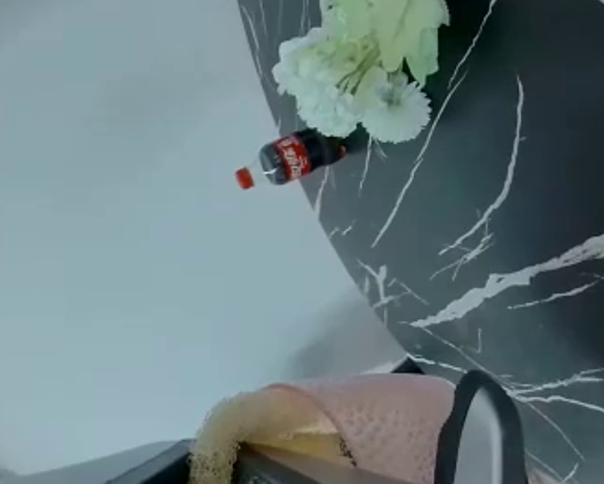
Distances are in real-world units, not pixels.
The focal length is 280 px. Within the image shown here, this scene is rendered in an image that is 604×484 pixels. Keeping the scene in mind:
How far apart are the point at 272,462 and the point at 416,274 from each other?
0.364 metres

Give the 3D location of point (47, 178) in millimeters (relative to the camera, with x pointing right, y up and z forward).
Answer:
(-665, 218, 565)

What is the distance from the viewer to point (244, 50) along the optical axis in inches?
27.20

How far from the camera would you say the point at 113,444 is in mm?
874

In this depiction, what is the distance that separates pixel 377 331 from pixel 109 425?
49.98 inches

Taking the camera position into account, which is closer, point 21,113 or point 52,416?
point 21,113

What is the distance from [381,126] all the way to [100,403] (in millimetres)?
1265

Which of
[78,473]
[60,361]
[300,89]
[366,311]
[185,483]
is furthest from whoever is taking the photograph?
[366,311]

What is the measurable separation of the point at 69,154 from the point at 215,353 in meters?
0.820

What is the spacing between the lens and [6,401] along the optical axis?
1.991 feet

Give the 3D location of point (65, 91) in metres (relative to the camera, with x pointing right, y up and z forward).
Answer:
(-0.558, 0.432, 0.533)

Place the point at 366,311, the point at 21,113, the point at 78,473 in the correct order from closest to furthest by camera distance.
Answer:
the point at 78,473, the point at 21,113, the point at 366,311

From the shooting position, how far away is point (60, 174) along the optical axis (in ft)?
1.903

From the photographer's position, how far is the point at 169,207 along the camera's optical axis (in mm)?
735

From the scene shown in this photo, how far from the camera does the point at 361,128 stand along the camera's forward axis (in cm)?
37.2

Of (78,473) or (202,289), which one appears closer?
(78,473)

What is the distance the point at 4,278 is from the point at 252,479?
102.1 centimetres

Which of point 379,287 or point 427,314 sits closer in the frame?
point 427,314

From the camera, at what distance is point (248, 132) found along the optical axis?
764 mm

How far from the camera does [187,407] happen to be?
0.962 meters

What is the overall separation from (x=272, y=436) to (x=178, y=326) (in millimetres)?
883

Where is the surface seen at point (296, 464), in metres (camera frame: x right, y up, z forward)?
(0.003, -0.069, 0.072)

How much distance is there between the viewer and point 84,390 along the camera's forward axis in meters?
0.757
